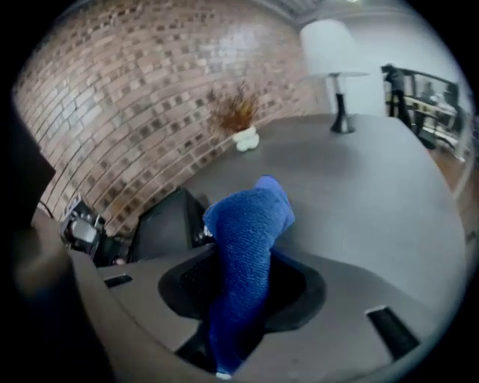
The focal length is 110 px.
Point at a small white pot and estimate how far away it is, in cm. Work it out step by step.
Location: (247, 140)
Opposite edges: (235, 144), (257, 135)
Apparent size = sqrt((257 - 235)**2 + (144 - 135)**2) = 24 px
Physical size ~ 9.8 cm
Distance = focal length * physical size / apparent size = 110 * 9.8 / 24 = 44.9 cm
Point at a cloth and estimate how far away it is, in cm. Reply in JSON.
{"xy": [245, 224], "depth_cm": 8.2}
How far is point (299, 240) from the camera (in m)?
0.138
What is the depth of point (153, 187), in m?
0.508
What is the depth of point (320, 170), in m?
0.215
